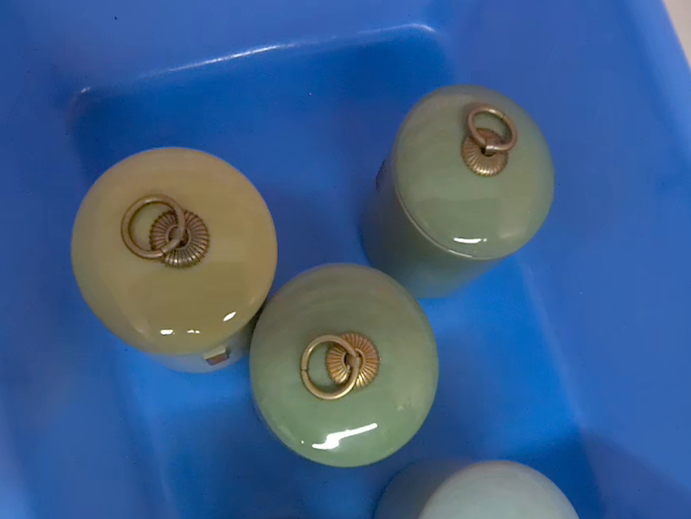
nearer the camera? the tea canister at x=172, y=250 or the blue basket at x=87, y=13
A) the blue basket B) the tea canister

B

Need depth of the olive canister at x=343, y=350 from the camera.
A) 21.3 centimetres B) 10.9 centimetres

A

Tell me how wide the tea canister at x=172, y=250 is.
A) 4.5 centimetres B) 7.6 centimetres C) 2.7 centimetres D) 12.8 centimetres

B

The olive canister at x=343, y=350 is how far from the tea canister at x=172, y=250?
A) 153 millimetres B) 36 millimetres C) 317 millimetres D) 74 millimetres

D

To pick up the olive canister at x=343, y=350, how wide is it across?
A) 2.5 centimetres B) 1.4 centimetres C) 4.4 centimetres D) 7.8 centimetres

D

